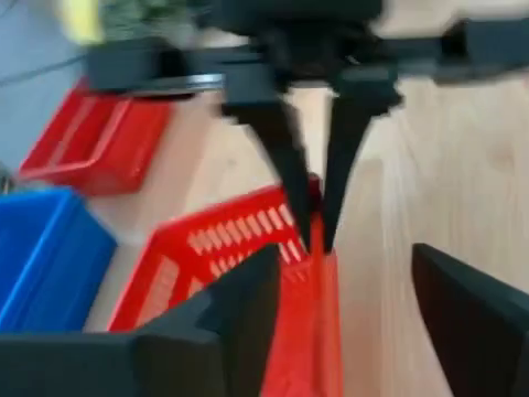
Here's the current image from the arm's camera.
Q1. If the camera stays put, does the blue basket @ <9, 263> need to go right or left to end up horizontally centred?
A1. right

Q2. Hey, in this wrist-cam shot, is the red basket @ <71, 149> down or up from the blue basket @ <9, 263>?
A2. up

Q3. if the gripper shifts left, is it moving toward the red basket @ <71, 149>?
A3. yes

